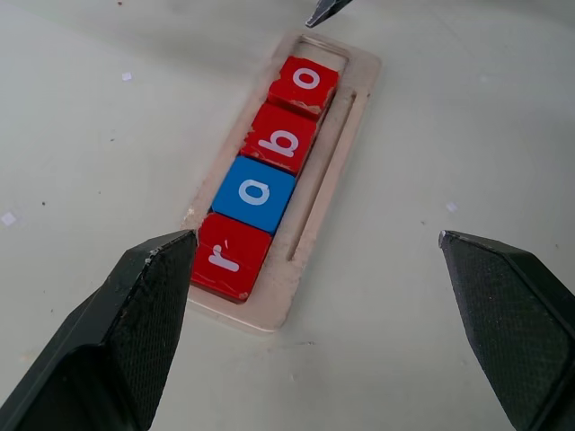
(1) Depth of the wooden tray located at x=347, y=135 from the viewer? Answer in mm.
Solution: The wooden tray located at x=347, y=135 sits about 189 mm away.
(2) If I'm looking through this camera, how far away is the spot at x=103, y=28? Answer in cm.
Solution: The depth is 20.1 cm.
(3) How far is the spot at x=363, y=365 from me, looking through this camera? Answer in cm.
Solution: It's about 14.9 cm away.
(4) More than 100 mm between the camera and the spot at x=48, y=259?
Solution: Yes
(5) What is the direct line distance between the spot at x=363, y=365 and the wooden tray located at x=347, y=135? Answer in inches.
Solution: Just about 4.5 in.
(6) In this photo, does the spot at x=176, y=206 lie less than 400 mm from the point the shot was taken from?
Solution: Yes
